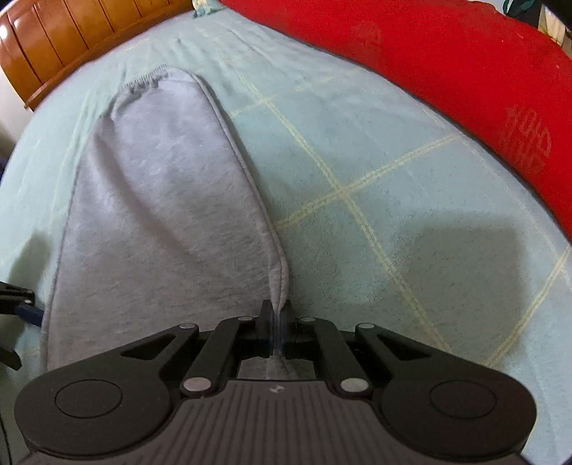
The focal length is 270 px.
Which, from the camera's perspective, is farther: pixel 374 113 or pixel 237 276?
pixel 374 113

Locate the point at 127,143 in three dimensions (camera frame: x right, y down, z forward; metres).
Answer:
(-0.173, -0.116, 0.247)

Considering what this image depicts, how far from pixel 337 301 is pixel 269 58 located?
34.0 centimetres

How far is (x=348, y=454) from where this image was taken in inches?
1.42

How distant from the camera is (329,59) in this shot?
0.926ft

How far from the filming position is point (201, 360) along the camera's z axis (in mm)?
69

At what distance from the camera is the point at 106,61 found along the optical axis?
1.672 ft

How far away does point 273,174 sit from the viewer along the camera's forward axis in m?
0.196

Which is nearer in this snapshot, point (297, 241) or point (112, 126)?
point (297, 241)

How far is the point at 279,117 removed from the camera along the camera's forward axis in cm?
22.9

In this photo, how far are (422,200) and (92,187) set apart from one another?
1.013 feet

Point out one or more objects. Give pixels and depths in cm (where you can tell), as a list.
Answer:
- wooden headboard (53,42)
- red quilt (447,71): 17.4 cm
- teal checked bedsheet (357,161): 19.3 cm
- grey sweatpants (161,215): 19.2 cm
- elastic cuff (148,78): 31.5 cm

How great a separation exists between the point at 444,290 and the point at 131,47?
894 mm

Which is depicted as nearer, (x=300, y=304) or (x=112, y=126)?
(x=300, y=304)

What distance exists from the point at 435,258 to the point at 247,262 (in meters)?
0.122

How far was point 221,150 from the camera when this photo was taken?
0.215 m

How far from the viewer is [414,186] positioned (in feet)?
0.578

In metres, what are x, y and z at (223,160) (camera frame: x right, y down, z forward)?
(-0.047, -0.072, 0.208)
